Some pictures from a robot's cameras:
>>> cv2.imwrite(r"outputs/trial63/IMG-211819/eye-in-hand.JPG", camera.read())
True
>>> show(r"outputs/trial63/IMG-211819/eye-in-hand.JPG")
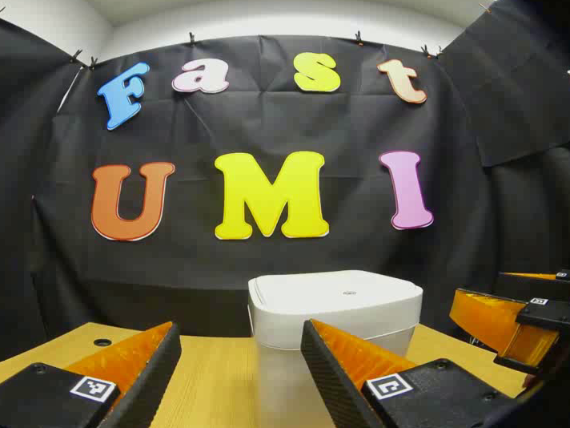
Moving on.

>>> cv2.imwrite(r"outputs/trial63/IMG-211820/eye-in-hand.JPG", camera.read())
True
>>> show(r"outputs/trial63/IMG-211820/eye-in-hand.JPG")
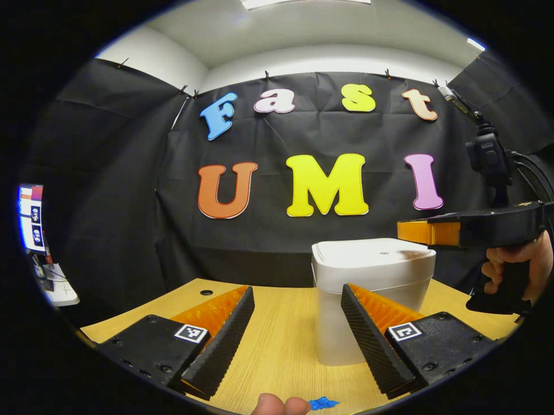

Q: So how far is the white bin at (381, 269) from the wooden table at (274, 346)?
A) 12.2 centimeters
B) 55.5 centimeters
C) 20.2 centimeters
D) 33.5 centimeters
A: D)
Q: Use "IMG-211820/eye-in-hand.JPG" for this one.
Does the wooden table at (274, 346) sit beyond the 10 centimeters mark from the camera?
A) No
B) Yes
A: B)
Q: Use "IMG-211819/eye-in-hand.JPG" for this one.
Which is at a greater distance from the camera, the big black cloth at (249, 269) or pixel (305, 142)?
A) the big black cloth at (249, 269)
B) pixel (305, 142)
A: B)
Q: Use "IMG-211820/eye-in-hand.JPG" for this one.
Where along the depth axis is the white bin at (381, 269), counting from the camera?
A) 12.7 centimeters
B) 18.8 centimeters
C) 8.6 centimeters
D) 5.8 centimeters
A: B)
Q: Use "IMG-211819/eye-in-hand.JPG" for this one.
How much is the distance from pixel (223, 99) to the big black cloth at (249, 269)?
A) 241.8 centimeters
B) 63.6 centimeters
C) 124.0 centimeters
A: B)
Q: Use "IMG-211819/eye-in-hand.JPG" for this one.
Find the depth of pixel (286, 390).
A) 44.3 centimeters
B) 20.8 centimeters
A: B)
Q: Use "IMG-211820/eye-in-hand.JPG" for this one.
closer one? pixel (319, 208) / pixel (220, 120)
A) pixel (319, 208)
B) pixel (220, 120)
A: A)
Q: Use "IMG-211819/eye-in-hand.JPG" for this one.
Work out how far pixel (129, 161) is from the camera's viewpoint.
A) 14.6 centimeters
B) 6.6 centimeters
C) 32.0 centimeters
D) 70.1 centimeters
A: D)
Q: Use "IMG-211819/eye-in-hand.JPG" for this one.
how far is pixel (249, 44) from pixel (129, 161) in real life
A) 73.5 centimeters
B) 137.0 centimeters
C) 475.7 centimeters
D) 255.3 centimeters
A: A)
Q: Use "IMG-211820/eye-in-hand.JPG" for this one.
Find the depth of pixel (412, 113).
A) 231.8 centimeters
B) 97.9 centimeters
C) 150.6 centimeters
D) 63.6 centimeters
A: D)
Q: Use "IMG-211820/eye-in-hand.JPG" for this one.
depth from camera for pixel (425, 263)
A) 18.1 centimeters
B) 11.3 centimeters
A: A)
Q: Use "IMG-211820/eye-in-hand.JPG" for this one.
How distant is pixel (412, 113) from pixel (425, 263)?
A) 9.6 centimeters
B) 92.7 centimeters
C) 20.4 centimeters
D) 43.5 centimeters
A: B)
